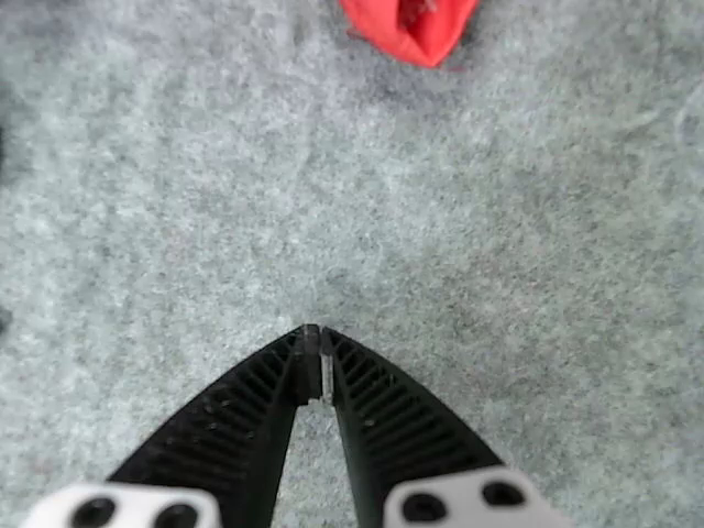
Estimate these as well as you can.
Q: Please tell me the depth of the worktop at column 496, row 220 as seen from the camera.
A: The worktop at column 496, row 220 sits about 0.119m away.
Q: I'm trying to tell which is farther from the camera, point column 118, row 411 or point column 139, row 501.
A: It would be point column 118, row 411.
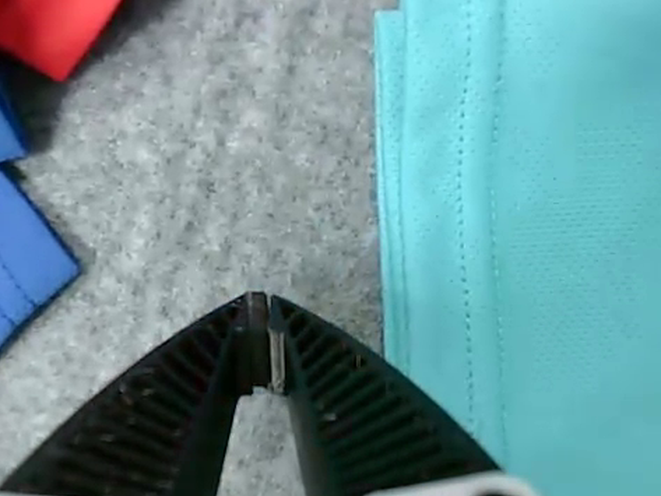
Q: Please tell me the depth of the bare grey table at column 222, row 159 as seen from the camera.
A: The bare grey table at column 222, row 159 sits about 0.135m away.
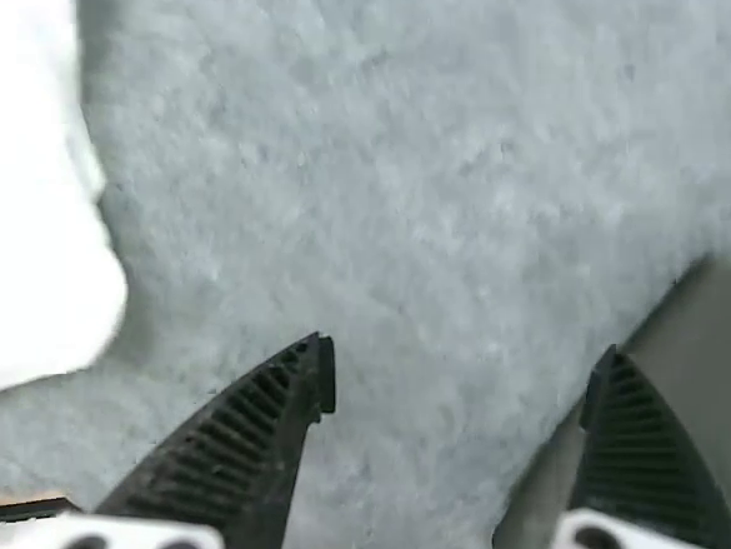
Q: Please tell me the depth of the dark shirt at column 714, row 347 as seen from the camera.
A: The dark shirt at column 714, row 347 sits about 0.209m away.
